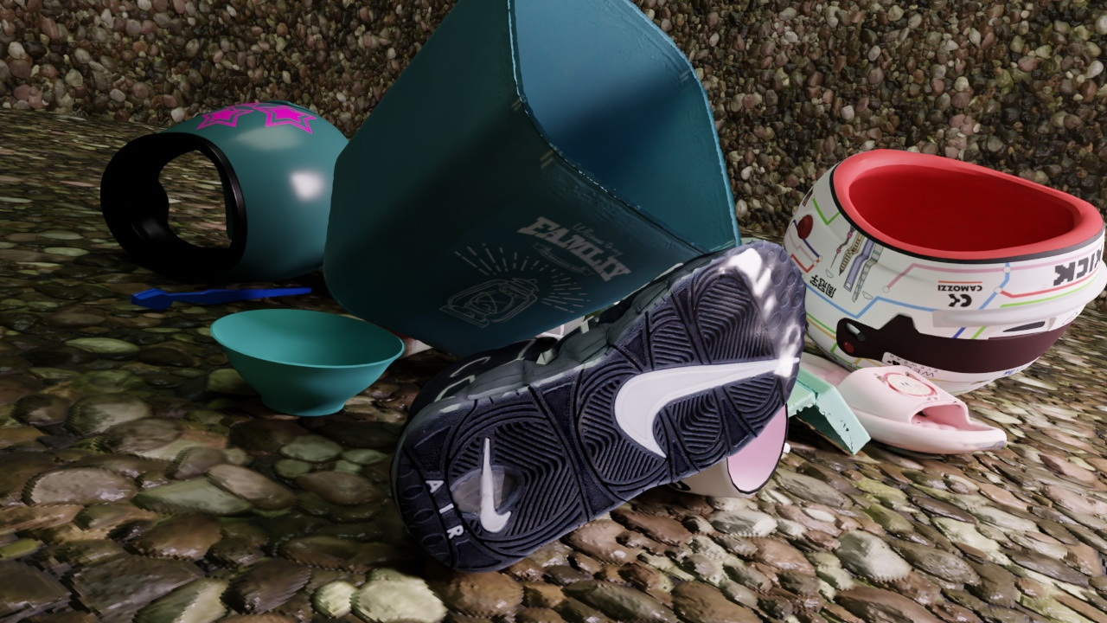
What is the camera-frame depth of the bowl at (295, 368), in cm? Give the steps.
Edges: (212, 337), (404, 346)
Actual span parallel to the image plane ≈ 12.8 cm
Span in the image = √((404 − 212)² + (346 − 337)²) = 192 px
Focal length ≈ 790 px
Distance = focal length × actual span / span in the image = 790 × 12.8 / 192 = 52.7 cm
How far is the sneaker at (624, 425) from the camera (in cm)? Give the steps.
Edges: (395, 504), (805, 305)
Actual span parallel to the image plane ≈ 25.8 cm
Span in the image = √((805 − 395)² + (504 − 305)²) = 456 px
Distance = focal length × actual span / span in the image = 790 × 25.8 / 456 = 44.7 cm
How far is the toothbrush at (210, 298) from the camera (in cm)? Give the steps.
Edges: (131, 295), (310, 293)
Actual span parallel to the image plane ≈ 16.3 cm
Span in the image = √((310 − 131)² + (295 − 293)²) = 179 px
Distance = focal length × actual span / span in the image = 790 × 16.3 / 179 = 71.9 cm
